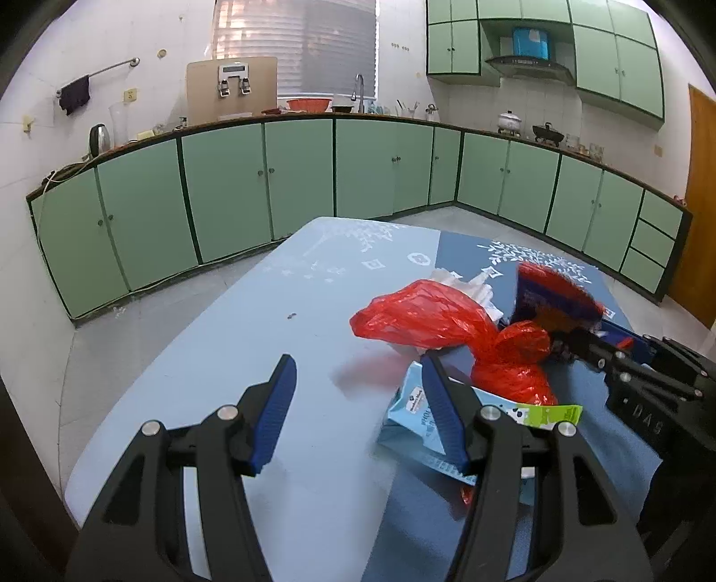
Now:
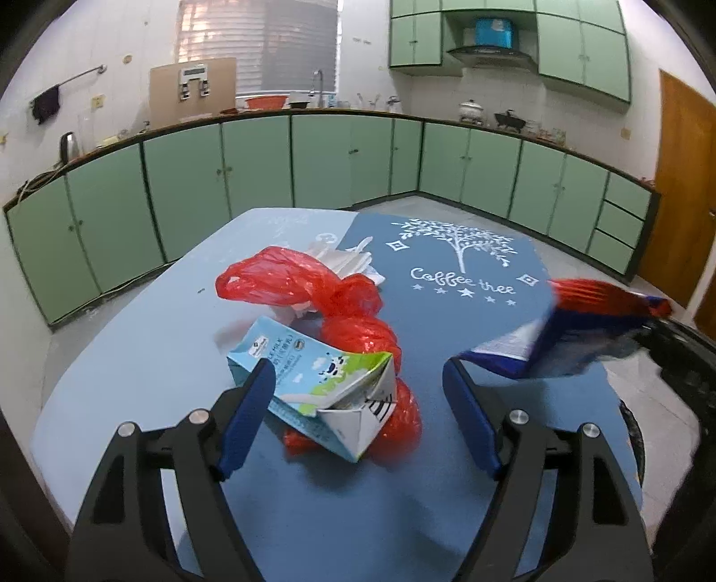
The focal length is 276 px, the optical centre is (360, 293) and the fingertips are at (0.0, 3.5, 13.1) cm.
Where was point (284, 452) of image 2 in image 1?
[451, 510]
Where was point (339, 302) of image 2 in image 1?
[503, 349]
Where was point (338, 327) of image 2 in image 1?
[506, 375]
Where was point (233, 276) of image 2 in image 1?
[379, 313]
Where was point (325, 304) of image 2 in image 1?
[485, 349]
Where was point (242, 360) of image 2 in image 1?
[404, 419]
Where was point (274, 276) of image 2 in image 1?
[429, 316]
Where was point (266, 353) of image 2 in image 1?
[424, 407]
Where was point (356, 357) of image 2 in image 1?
[538, 409]
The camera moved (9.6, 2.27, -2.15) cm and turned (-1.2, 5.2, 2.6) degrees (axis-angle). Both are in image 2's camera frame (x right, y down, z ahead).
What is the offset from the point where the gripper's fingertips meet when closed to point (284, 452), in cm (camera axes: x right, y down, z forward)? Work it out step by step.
In image 1: (451, 510)
Lens distortion: too large to triangulate
Estimated depth ≈ 14.5 cm
Right of the camera ≈ -4.7 cm
Down from the camera ≈ 9.8 cm
From the fingertips = (right, down, depth) − fingertips = (-4.7, 9.8, 14.5) − (0.0, 3.5, 13.1) = (-4.7, 6.3, 1.4) cm
Is that point where the fingertips would close? no
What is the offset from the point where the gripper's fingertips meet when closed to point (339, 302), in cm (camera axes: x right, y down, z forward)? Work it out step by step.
In image 1: (503, 349)
Lens distortion: too large to triangulate
Estimated depth ≈ 19.0 cm
Right of the camera = (x − centre x) × depth ÷ focal length = (339 − 360) × 19.0 ÷ 276 = -1.4 cm
Down from the camera = (y − centre y) × depth ÷ focal length = (302 − 293) × 19.0 ÷ 276 = 0.6 cm
From the fingertips = (right, down, depth) − fingertips = (-1.4, 0.6, 19.0) − (0.0, 3.5, 13.1) = (-1.4, -2.9, 5.9) cm
Is that point where the fingertips would close? no
